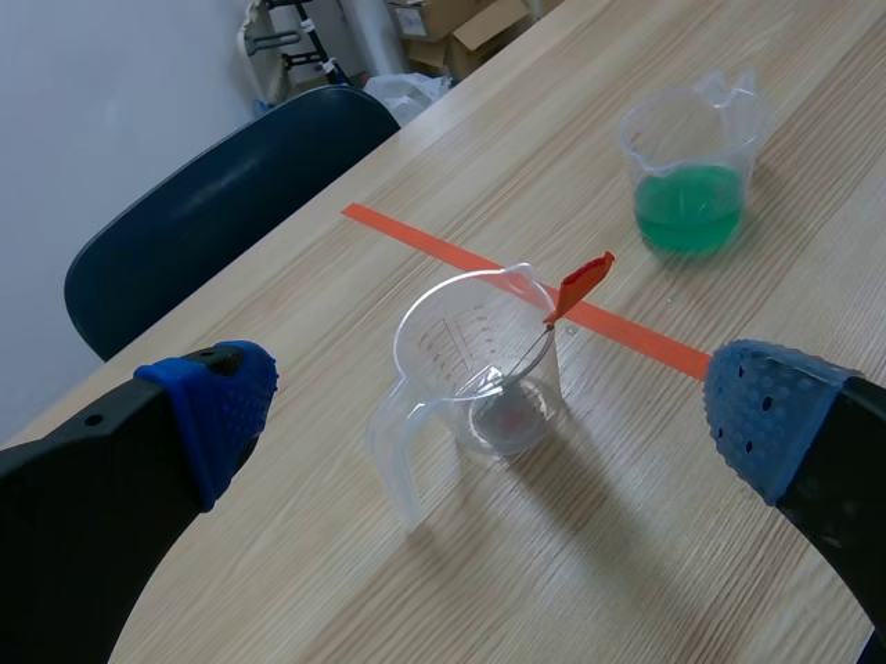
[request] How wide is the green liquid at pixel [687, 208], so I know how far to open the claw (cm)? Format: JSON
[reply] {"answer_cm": 7.1}
